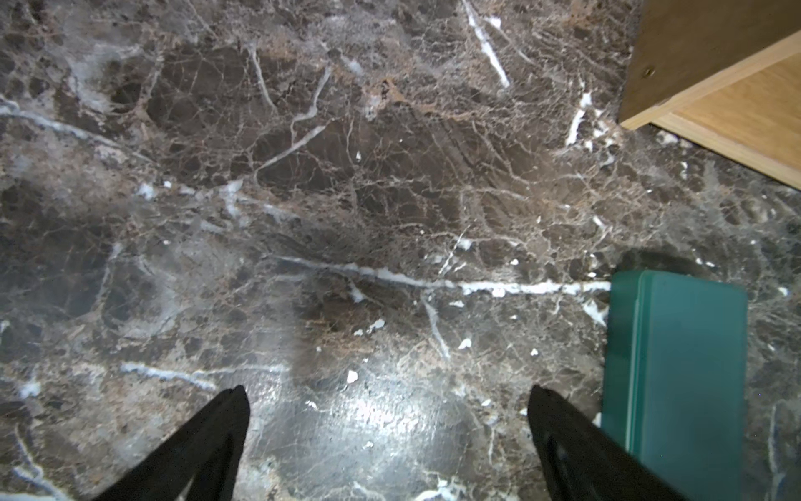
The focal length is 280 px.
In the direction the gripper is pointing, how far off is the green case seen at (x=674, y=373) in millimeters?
51
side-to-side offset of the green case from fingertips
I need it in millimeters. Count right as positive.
+162
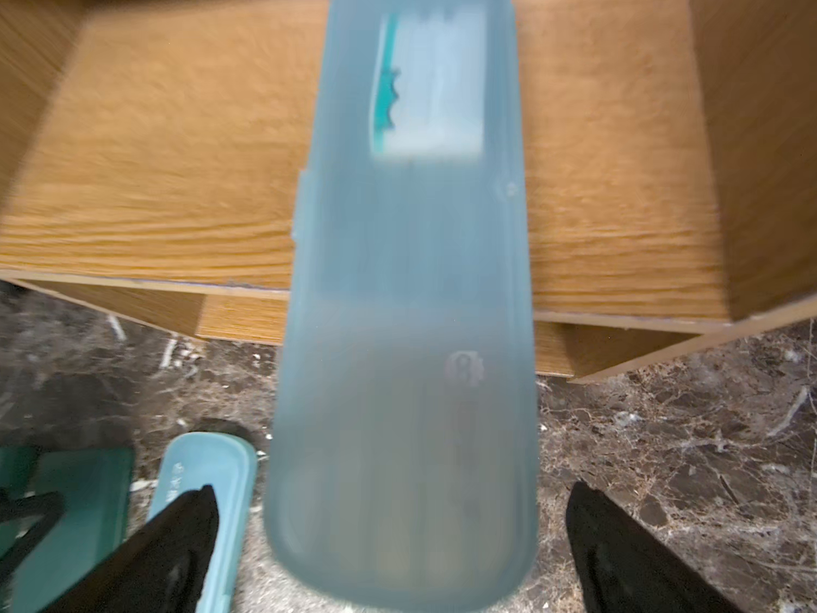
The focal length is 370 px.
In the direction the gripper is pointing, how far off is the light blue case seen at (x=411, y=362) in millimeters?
25
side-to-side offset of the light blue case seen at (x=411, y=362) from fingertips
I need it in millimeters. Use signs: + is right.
+7
